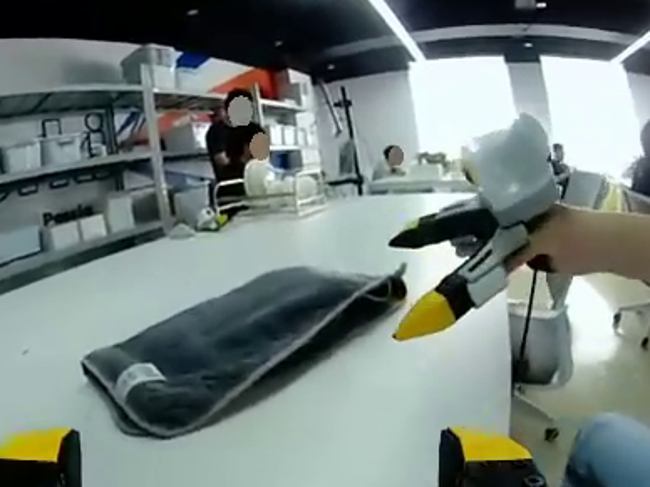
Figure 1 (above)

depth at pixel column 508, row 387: 27cm
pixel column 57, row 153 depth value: 188cm
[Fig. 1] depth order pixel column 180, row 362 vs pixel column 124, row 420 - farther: Pixel column 180, row 362
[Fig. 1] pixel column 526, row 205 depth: 24cm
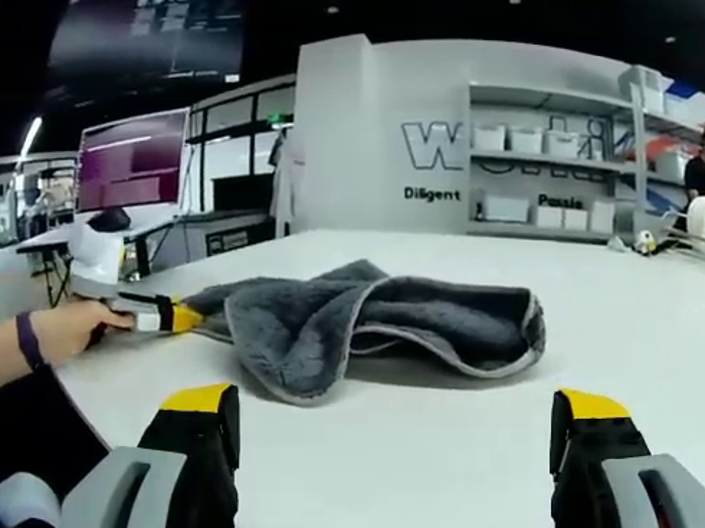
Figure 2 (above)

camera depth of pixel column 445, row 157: 265cm
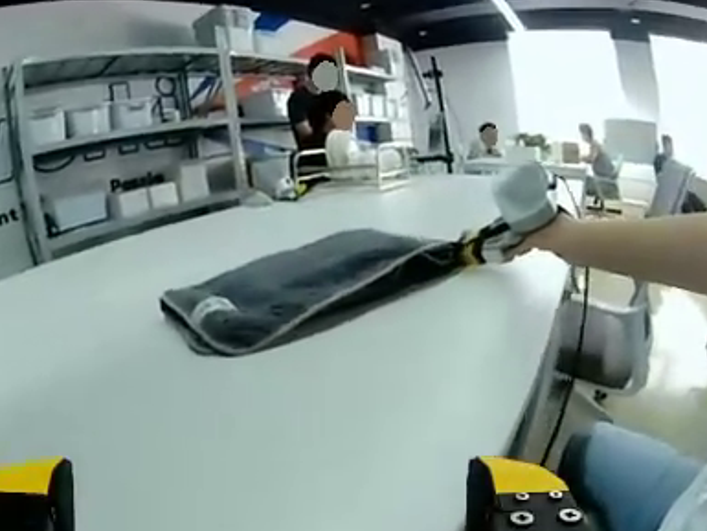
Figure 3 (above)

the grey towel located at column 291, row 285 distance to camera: 44cm
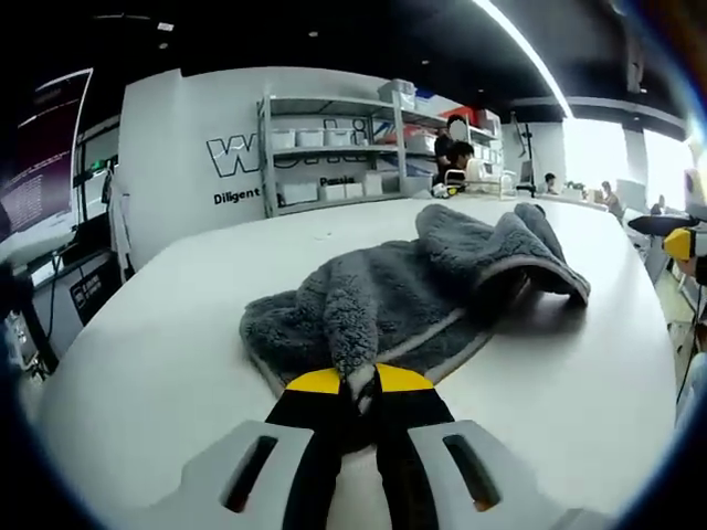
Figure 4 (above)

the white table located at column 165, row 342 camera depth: 15cm
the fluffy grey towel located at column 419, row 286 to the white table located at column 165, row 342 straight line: 22cm
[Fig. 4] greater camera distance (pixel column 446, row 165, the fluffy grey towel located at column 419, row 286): Pixel column 446, row 165
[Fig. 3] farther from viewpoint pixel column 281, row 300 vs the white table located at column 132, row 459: Pixel column 281, row 300
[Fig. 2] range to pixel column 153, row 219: 50cm
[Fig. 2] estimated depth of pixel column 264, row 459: 16cm
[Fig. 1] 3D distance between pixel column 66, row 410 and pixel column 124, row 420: 8cm
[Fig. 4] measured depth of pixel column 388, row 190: 292cm
